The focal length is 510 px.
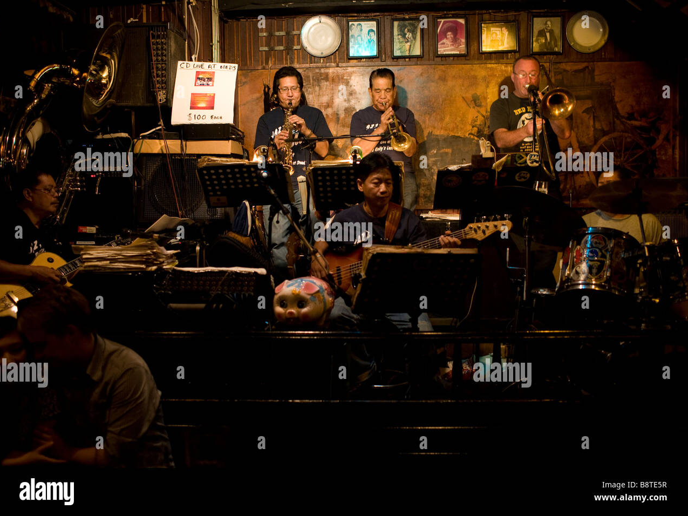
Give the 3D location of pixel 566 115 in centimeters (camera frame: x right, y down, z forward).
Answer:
(259, -166, 594)

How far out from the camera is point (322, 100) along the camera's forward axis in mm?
7863

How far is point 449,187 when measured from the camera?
406 centimetres

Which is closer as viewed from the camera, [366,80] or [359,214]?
[359,214]

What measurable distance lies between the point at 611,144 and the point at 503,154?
85.5 inches

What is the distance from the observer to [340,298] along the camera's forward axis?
4328mm

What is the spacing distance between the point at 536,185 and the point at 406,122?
2098 millimetres

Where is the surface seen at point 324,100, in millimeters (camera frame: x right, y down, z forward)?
(-298, -2415, 7859)

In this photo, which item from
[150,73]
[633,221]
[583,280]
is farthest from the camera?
[150,73]

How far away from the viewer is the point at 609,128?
7.62 metres

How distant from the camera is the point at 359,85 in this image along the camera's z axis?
25.7 feet

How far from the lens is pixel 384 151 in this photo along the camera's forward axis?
686cm

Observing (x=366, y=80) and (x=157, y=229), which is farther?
(x=366, y=80)

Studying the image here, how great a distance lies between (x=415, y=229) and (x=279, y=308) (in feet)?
5.31

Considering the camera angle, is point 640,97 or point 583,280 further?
point 640,97

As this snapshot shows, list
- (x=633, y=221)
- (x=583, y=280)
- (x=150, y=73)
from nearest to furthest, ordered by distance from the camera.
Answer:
1. (x=583, y=280)
2. (x=633, y=221)
3. (x=150, y=73)

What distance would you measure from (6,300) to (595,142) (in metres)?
7.68

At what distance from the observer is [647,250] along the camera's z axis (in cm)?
422

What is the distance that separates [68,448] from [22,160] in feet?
13.0

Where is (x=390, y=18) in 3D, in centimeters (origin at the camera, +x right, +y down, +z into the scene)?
(71, -365, 778)

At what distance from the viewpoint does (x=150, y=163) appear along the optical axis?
255 inches

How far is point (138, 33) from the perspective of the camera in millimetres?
6871

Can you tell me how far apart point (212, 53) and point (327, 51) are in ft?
5.74
